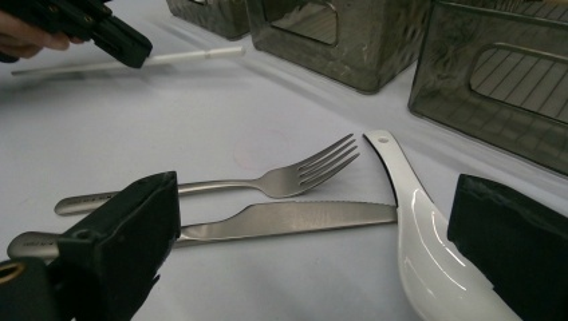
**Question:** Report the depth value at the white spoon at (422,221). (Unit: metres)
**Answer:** Around 0.138 m.

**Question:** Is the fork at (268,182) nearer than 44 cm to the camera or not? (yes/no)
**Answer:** Yes.

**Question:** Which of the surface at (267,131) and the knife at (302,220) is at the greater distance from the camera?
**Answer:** I think the surface at (267,131).

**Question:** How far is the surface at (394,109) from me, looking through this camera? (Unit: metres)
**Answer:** Estimated at 0.211 m.

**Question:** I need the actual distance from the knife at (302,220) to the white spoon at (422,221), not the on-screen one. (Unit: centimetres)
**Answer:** Around 5.9 cm.

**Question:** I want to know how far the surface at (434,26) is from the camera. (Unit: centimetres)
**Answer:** Looks like 16.5 cm.

